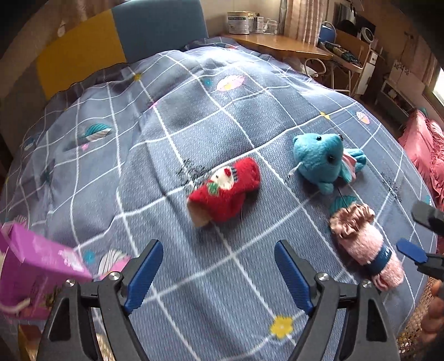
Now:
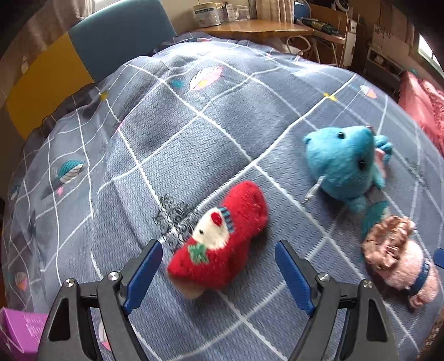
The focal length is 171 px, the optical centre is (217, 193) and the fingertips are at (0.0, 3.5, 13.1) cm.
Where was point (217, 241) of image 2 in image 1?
[226, 185]
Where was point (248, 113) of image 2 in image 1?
[257, 115]
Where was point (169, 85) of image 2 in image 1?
[201, 82]
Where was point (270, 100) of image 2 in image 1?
[276, 109]
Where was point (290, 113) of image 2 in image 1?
[289, 122]
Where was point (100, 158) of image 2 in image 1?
[130, 126]
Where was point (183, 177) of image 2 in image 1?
[203, 149]
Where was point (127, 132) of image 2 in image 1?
[161, 110]
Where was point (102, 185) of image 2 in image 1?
[136, 144]
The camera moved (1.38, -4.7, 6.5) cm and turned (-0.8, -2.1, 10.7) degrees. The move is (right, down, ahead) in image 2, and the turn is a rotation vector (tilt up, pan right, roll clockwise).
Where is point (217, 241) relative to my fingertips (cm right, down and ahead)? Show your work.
In image 1: (226, 185)
Lens distortion: small
Without the rotation = (226, 185) rotated by (0.8, 2.1, -10.7) degrees = (230, 180)
Disparity in y = 180 - 241 = -61 px
Pixels from centre = 180 - 193 = -13 px
Depth = (focal length * move down - pixels from centre * move ahead) / disparity = (171 * (-4.7) - (-13) * 6.5) / (-61) = (-803.7 - (-84.5)) / (-61) = -719.2 / (-61) = 11.8 cm
Right of the camera = (x - centre x) * depth / focal length = (217 - 217) * 11.8 / 171 = 0.0 cm
Down from the camera = (y - centre y) * depth / focal length = (241 - 193) * 11.8 / 171 = 3.3 cm
Offset = (right, down, depth) - fingertips = (0.0, 3.3, 11.8) - (0.0, 3.5, 13.1) = (0.0, -0.2, -1.3) cm
Between the fingers? yes
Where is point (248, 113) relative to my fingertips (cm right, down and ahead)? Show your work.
In image 1: (257, 115)
Lens distortion: small
Without the rotation = (257, 115) rotated by (0.8, 2.1, -10.7) degrees = (248, 105)
Disparity in y = 105 - 113 = -8 px, too small to triangulate
Depth by eye: about 19.9 cm
Right of the camera: about 3.9 cm
Down from the camera: about -10.2 cm
Offset = (right, down, depth) - fingertips = (3.9, -10.2, 19.9) - (0.0, 3.5, 13.1) = (3.9, -13.7, 6.8) cm
Between the fingers? no
